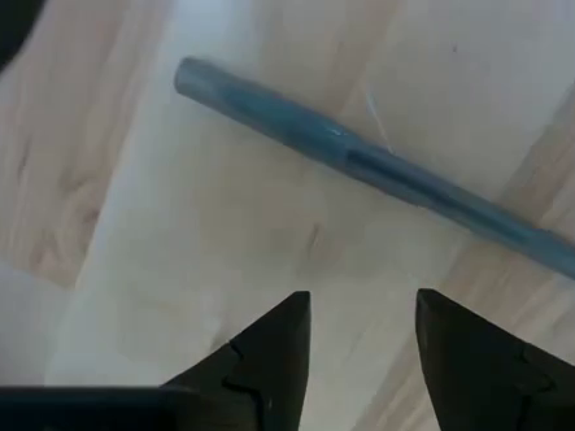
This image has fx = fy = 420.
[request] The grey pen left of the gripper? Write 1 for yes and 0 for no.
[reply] 0
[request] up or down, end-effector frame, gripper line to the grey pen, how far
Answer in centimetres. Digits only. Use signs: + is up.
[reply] 3.0
